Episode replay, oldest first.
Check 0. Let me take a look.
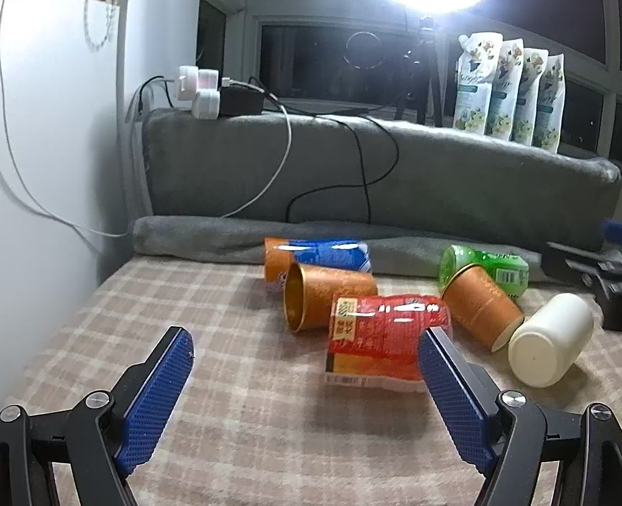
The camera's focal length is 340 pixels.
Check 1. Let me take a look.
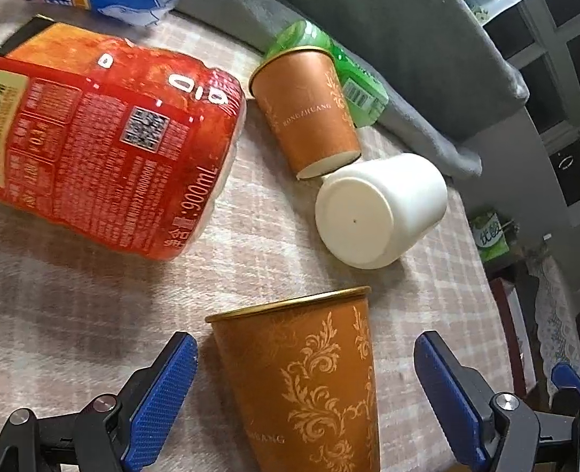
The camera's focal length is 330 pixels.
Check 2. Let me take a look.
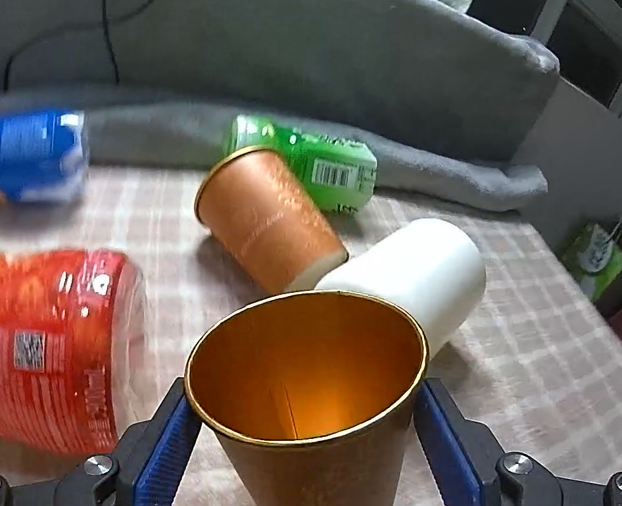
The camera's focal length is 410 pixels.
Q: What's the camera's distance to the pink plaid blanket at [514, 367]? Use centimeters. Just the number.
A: 26
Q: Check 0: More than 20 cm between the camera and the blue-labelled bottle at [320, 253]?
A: yes
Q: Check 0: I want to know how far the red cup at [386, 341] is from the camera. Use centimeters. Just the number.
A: 24
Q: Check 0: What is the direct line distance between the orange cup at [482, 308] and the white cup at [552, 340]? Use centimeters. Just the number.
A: 9
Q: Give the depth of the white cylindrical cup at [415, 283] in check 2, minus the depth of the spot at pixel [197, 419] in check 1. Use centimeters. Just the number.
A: 7
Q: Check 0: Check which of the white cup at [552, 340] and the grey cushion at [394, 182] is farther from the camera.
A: grey cushion
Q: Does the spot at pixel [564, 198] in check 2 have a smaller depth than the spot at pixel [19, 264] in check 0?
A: no
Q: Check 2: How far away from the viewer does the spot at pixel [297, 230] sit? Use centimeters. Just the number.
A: 22
